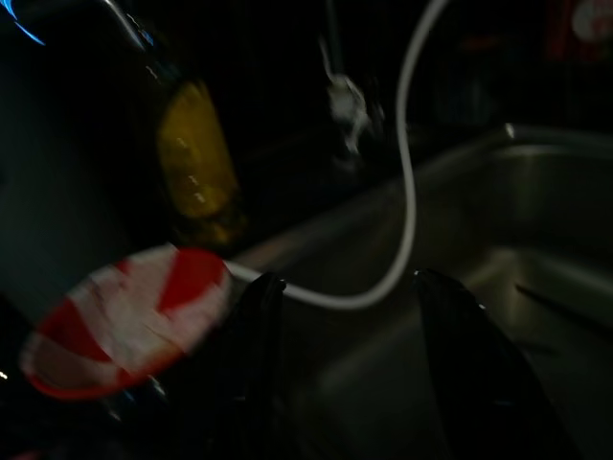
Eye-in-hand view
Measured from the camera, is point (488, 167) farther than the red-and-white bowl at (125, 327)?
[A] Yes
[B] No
[A] Yes
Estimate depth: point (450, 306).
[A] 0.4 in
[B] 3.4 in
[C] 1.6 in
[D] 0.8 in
[B] 3.4 in
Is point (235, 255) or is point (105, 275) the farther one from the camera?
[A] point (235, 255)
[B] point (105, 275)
[A] point (235, 255)
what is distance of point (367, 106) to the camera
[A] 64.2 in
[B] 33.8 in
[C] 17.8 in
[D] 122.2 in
[C] 17.8 in
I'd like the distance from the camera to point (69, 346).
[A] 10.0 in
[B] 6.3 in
[A] 10.0 in
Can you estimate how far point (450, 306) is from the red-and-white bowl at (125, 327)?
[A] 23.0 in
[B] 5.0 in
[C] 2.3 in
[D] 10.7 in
[D] 10.7 in
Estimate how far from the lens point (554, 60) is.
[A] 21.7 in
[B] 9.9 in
[A] 21.7 in
